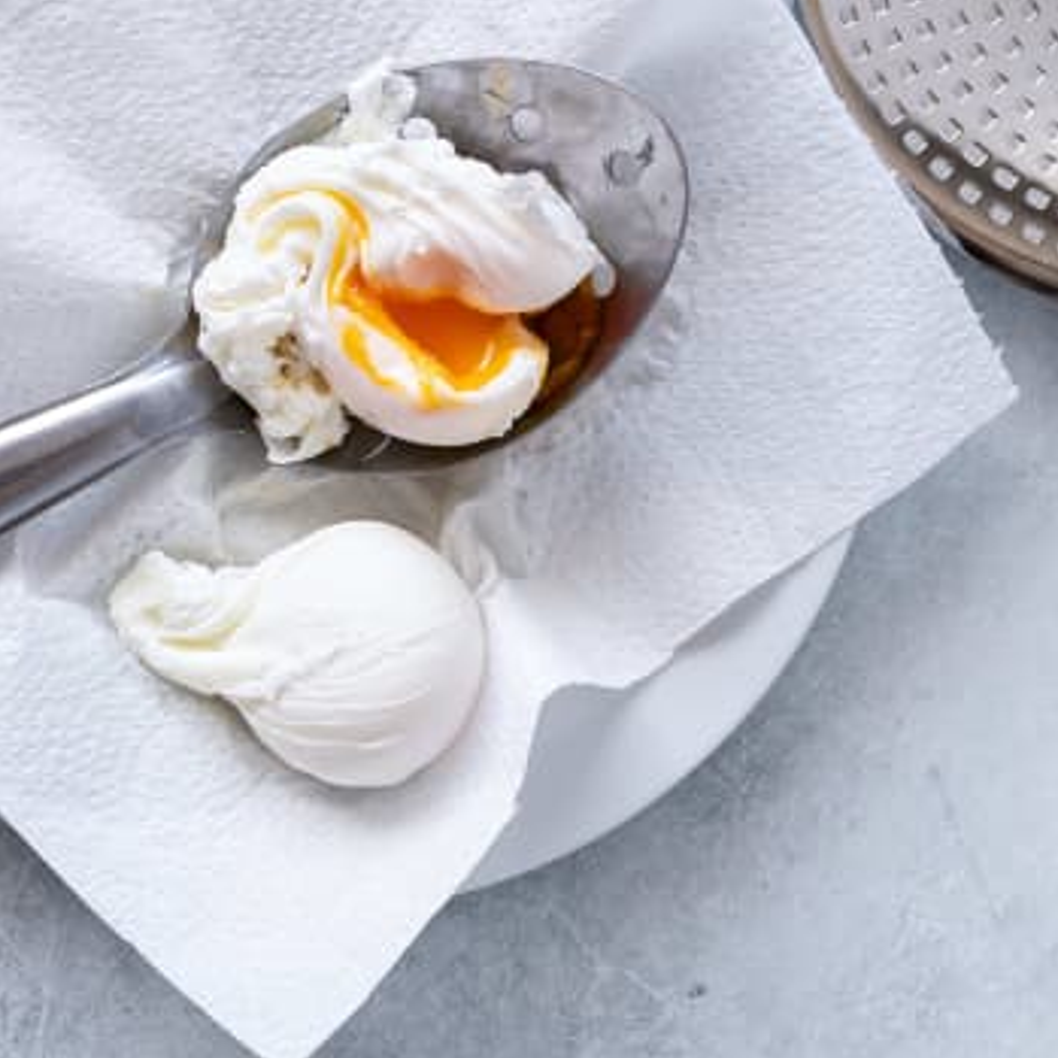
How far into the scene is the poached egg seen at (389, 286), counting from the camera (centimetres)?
Its depth is about 58.3 cm.
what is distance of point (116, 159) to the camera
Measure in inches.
Looks like 23.5 in.
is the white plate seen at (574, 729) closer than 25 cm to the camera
Nope
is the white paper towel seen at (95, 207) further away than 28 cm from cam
Yep
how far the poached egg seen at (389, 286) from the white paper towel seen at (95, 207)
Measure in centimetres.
Roughly 5.5 cm.
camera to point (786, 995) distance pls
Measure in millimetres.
Estimated at 635 mm.
